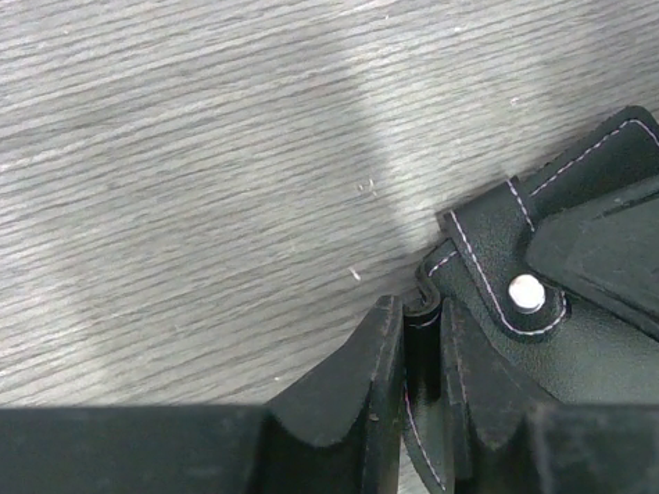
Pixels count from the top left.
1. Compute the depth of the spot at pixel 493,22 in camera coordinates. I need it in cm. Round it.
roughly 15 centimeters
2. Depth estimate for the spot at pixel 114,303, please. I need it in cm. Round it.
roughly 15 centimeters
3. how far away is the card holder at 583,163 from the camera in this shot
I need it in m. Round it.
roughly 0.14 meters
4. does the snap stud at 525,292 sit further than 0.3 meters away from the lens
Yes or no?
no
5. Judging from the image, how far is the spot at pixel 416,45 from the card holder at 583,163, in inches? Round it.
roughly 2 inches
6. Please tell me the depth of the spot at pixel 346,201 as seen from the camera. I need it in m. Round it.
roughly 0.15 meters
